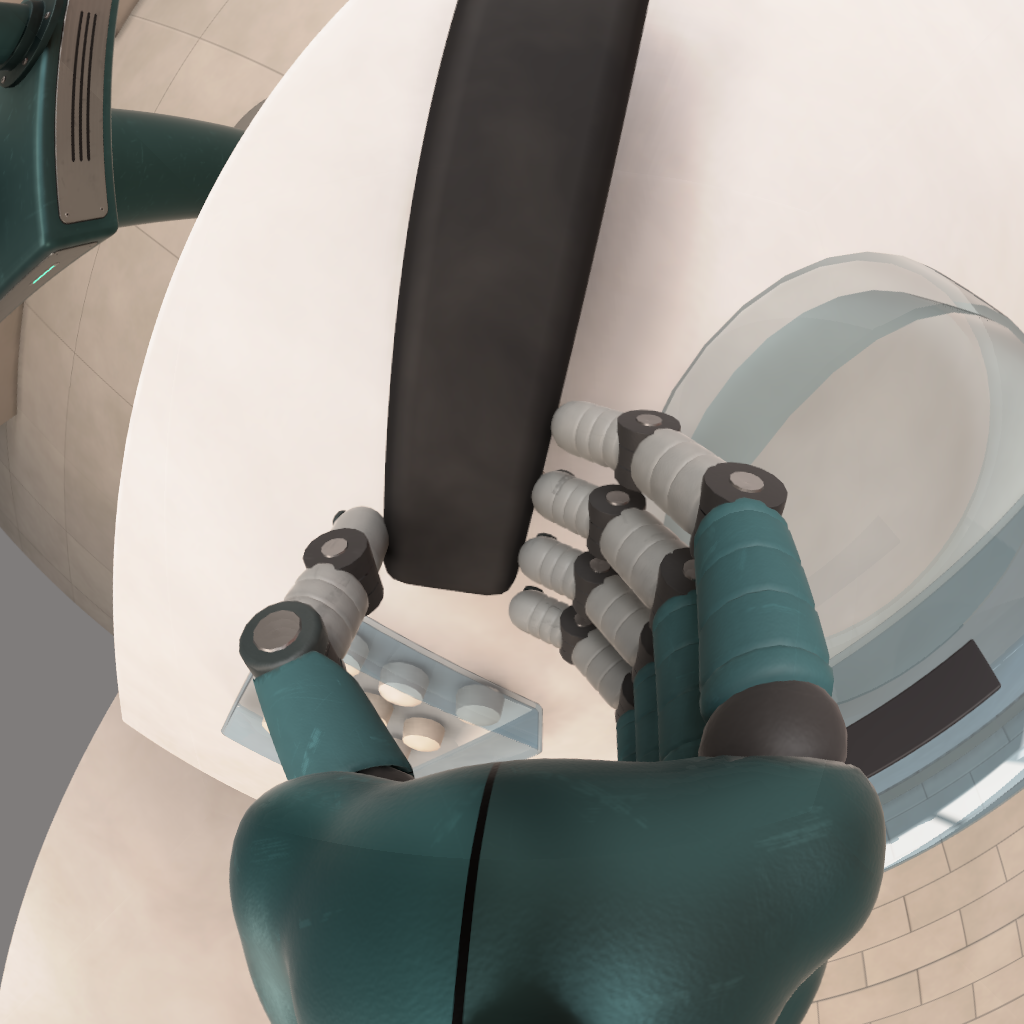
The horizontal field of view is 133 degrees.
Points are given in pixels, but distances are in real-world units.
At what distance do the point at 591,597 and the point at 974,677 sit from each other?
295mm

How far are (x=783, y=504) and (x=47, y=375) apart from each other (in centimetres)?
211.8

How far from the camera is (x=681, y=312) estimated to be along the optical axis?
0.156 m

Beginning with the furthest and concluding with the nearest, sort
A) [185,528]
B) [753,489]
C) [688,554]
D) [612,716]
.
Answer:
[612,716]
[185,528]
[688,554]
[753,489]

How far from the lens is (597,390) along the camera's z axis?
178 mm

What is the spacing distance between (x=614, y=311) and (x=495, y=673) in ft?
0.785

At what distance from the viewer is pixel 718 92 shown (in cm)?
10.1

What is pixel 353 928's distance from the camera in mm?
22

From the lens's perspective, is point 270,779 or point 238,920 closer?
point 238,920

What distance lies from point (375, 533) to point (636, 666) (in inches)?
3.44

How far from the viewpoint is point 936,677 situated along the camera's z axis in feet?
0.612

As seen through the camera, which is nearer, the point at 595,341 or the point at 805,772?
the point at 805,772

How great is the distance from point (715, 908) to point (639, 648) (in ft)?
0.290

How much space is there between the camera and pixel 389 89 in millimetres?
108

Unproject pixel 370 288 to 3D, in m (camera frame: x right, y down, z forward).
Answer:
(-0.057, -0.090, 0.157)

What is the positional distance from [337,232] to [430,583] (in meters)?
0.143

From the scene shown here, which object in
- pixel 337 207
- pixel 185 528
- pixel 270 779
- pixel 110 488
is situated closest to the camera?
pixel 337 207

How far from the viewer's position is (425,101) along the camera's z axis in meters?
0.112

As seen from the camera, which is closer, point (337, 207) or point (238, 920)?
point (238, 920)

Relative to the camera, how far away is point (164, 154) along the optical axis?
0.293 m

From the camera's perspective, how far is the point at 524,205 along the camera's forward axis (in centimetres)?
8.8

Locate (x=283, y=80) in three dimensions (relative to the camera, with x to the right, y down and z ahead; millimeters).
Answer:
(-93, -176, 101)

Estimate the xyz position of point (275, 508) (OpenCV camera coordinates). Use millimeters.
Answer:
(-132, -2, 222)
